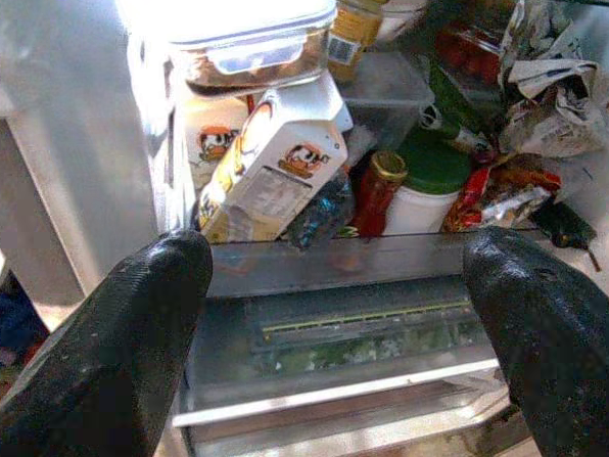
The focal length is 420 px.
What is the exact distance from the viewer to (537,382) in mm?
71

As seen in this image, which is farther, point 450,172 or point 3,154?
point 450,172

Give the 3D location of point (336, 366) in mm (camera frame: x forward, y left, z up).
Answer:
(457, -35, -151)

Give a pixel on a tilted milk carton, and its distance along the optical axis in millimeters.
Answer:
(271, 167), 343 millimeters

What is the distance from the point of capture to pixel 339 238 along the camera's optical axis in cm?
42.5

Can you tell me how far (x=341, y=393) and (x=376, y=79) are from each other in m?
0.32

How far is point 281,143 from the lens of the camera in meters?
0.33

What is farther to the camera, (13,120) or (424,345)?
(424,345)

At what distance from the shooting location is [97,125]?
18.6 centimetres

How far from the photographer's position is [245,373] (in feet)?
1.43

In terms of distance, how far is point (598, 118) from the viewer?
0.39 m

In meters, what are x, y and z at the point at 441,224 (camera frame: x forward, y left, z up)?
(0.468, -0.155, 0.005)

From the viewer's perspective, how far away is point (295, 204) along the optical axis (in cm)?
37.7

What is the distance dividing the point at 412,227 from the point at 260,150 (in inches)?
8.01

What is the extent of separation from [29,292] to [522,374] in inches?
7.82

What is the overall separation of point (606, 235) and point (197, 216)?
429 millimetres

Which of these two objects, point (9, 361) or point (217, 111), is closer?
point (217, 111)

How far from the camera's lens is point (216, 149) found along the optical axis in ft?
1.35
